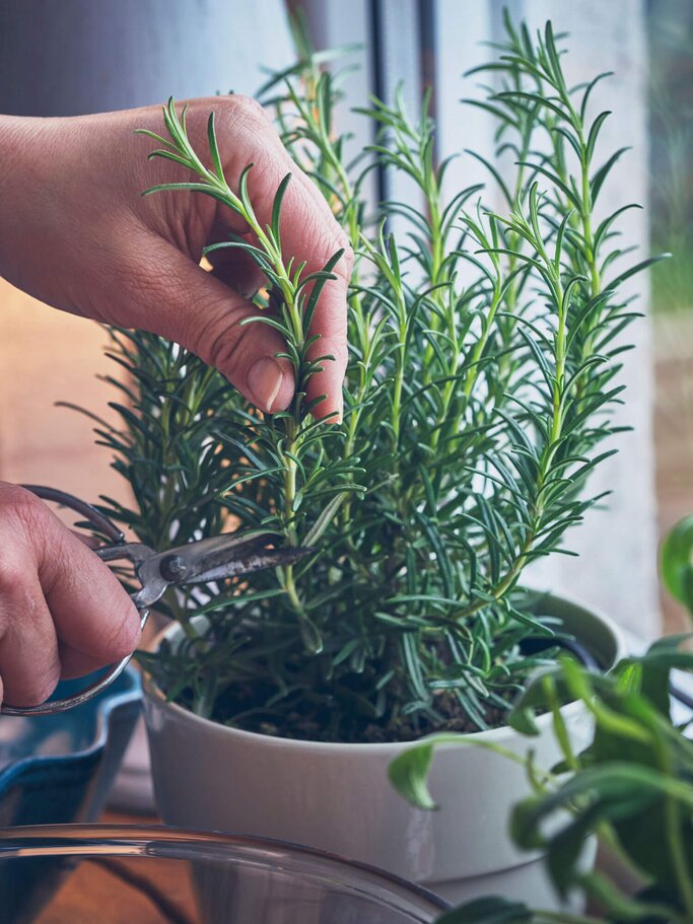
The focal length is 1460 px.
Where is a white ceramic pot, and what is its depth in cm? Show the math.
Location: (364, 792)
Opposite edges: (157, 784), (579, 743)
Apparent size = √((579 − 157)² + (784 − 743)²) = 424 px
Physical size ≈ 12.9 cm
Depth = focal length × physical size / apparent size = 1460 × 12.9 / 424 = 44.4 cm
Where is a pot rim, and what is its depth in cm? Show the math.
Location: (377, 747)
Opposite edges: (146, 698), (625, 653)
Apparent size = √((625 − 146)² + (698 − 653)²) = 481 px
Physical size ≈ 14.5 cm
Depth = focal length × physical size / apparent size = 1460 × 14.5 / 481 = 44.0 cm
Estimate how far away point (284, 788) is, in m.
0.447
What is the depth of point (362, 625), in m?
0.475
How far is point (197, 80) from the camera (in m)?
0.624
